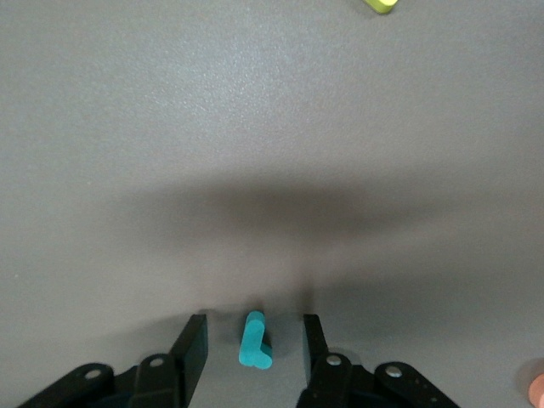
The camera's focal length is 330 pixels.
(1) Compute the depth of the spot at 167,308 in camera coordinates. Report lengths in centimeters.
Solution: Judging by eye, the spot at 167,308 is 16 cm from the camera.
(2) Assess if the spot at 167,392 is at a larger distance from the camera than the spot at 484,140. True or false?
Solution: False
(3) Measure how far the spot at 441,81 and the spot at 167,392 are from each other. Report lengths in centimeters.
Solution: Taking depth into account, the spot at 441,81 and the spot at 167,392 are 16 cm apart.
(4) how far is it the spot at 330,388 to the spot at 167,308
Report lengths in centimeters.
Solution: Measured in 3D, the distance from the spot at 330,388 to the spot at 167,308 is 9 cm.
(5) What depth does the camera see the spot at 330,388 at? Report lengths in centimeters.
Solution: From the viewpoint of this photo, the spot at 330,388 is 9 cm away.
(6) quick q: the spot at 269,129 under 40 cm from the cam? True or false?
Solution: True
